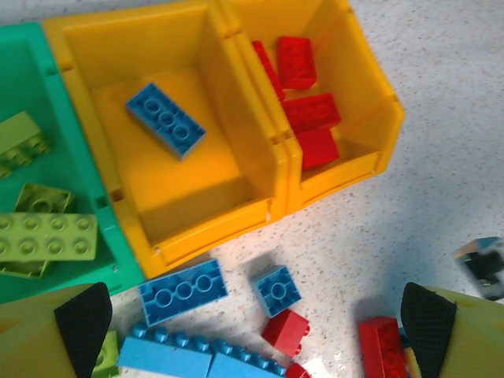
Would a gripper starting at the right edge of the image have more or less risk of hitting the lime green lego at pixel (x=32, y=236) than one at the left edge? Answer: Less
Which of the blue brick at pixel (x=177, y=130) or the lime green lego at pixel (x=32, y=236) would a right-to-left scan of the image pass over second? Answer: The lime green lego
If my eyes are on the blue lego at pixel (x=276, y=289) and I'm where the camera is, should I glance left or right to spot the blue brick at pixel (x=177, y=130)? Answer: Left
